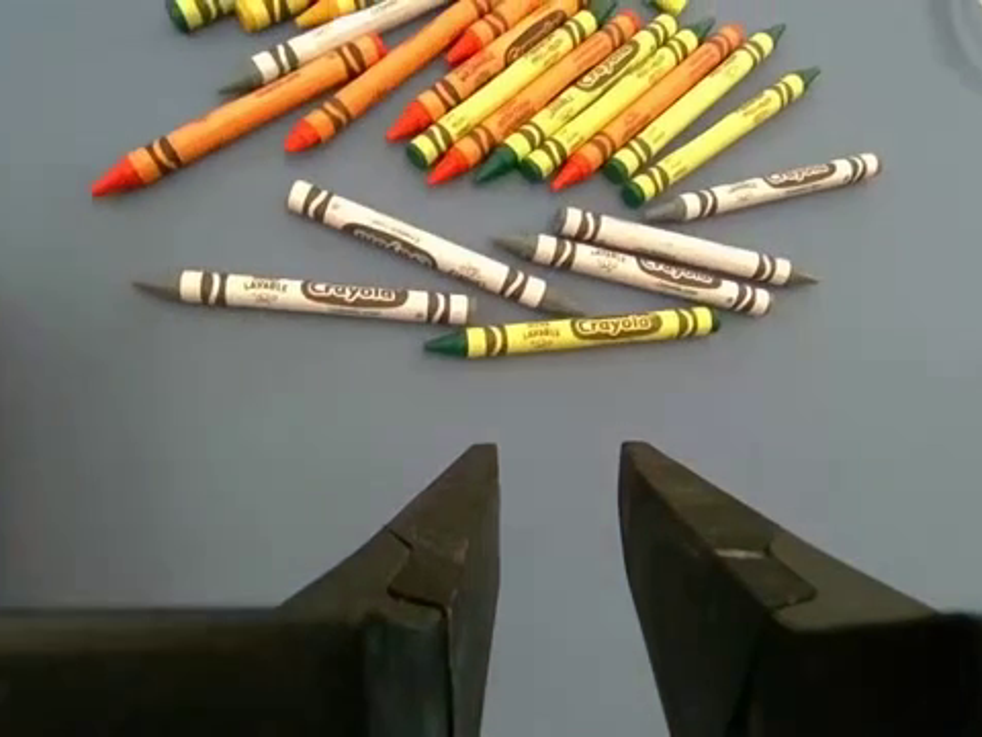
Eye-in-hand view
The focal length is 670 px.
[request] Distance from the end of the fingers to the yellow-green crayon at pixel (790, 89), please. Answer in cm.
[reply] 18.7 centimeters
